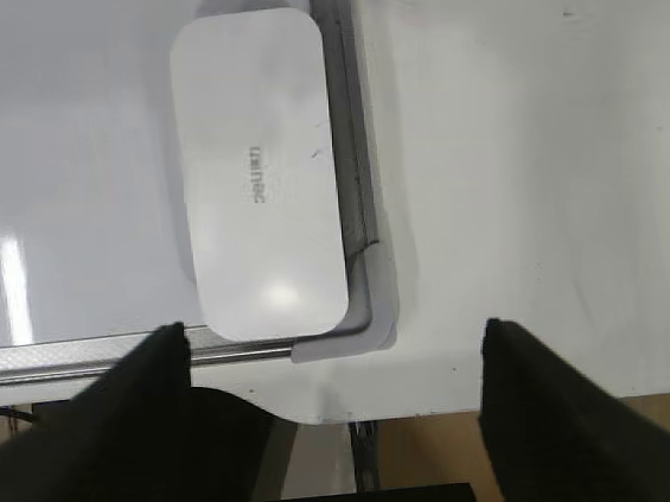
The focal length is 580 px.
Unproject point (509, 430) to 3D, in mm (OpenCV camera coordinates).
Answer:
(31, 32, 106)

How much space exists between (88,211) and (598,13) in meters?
0.249

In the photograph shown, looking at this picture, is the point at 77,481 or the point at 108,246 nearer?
the point at 77,481

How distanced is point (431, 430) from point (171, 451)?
220mm

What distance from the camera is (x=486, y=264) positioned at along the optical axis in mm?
274

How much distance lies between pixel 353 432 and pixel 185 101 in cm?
18.2

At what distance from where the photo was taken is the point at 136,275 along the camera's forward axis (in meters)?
0.274

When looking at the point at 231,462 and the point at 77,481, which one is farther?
the point at 231,462

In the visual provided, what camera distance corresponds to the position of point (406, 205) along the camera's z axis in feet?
0.894

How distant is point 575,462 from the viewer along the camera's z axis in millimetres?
81

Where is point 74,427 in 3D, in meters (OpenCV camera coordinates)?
(-0.035, 0.024, 0.081)

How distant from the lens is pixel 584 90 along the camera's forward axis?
26.4cm

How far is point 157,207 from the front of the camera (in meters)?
0.271

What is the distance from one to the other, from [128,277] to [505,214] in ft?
0.587

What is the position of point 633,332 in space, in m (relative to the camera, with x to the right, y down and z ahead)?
(0.139, 0.038, 0.274)

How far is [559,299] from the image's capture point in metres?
0.274

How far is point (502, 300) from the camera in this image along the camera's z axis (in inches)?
10.84

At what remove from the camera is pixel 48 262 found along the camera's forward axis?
0.276 m

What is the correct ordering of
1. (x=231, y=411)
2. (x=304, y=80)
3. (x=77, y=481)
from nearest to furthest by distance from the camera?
(x=77, y=481) < (x=304, y=80) < (x=231, y=411)

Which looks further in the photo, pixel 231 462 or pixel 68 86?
pixel 231 462

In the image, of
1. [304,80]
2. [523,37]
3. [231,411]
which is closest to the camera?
[304,80]

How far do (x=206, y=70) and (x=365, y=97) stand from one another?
0.074 meters

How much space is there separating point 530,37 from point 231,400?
225 millimetres
